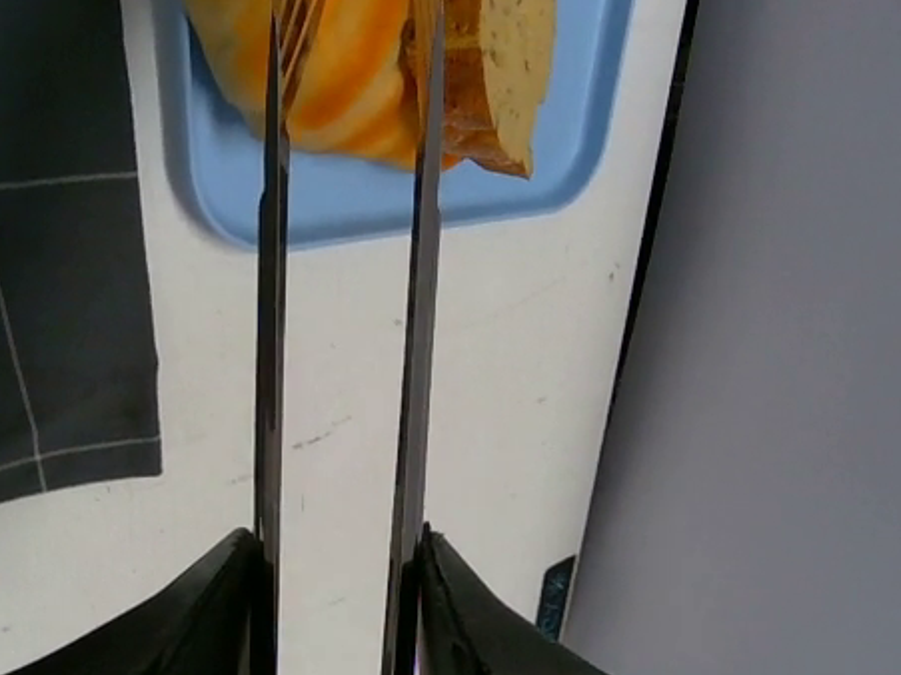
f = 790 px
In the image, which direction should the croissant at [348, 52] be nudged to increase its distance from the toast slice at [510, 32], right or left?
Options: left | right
left

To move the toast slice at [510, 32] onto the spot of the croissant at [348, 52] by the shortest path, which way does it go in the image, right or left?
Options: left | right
left

